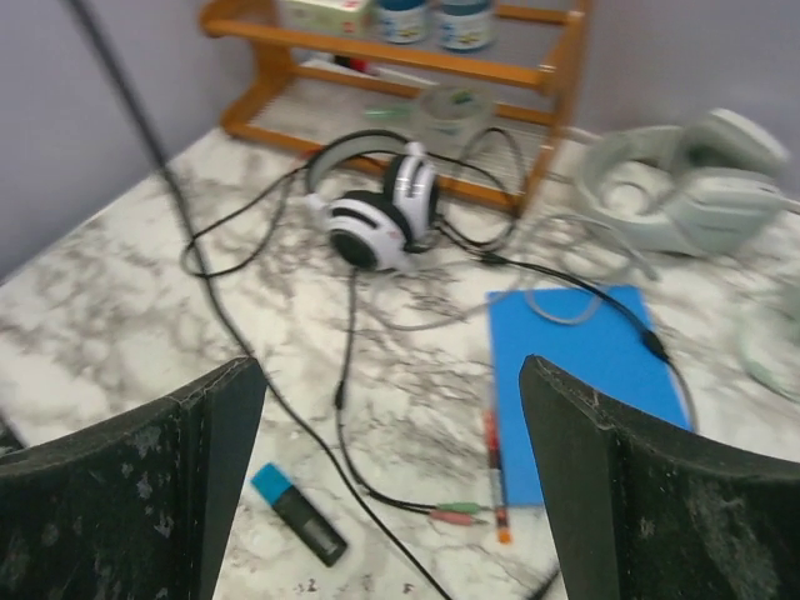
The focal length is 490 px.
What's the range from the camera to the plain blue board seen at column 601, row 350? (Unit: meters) About 0.476 m.
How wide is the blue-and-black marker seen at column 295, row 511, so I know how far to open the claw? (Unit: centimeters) The blue-and-black marker seen at column 295, row 511: about 2.5 cm.
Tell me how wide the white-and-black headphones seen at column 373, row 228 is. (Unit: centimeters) Maybe 15.3 cm.
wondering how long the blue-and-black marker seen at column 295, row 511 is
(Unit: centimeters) 10.5 cm end to end.
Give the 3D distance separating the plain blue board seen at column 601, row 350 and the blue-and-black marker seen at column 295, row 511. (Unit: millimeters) My estimate is 321 mm.
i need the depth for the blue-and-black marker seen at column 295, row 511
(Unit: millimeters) I'd say 420 mm.
